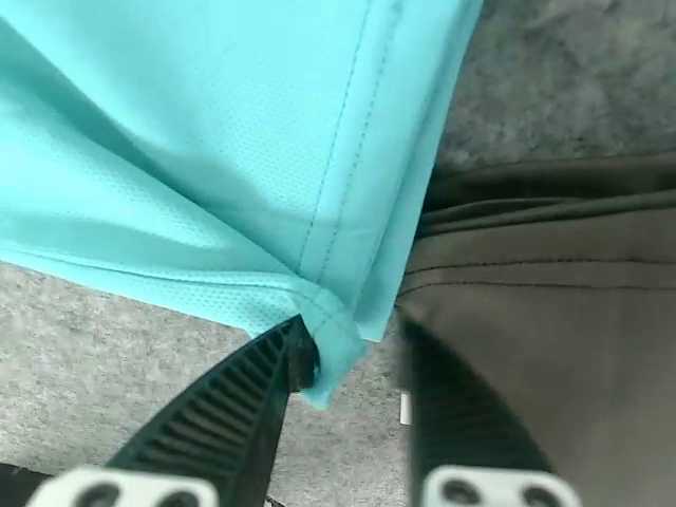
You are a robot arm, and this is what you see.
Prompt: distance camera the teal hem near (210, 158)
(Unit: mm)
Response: Its depth is about 131 millimeters.

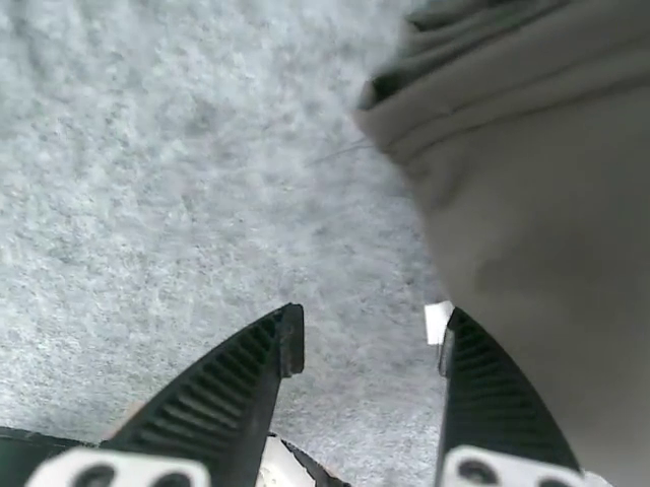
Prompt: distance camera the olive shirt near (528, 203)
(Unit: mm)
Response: Its depth is about 112 millimeters.

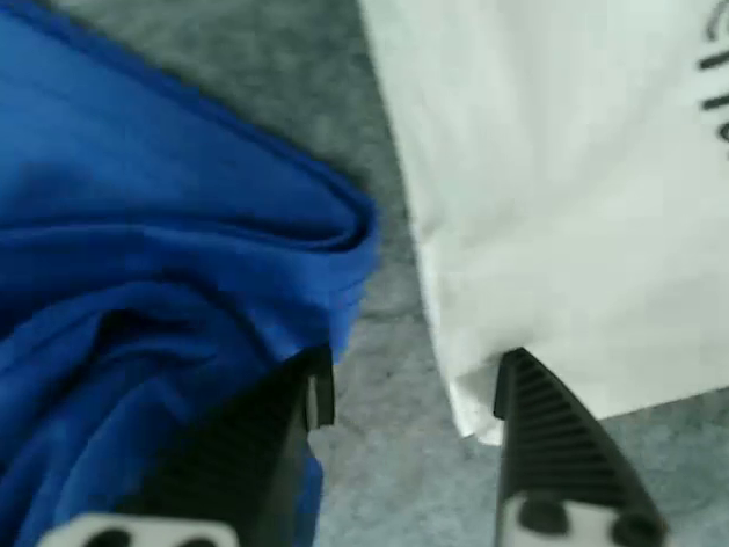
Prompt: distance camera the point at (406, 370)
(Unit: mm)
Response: Its depth is about 152 millimeters.

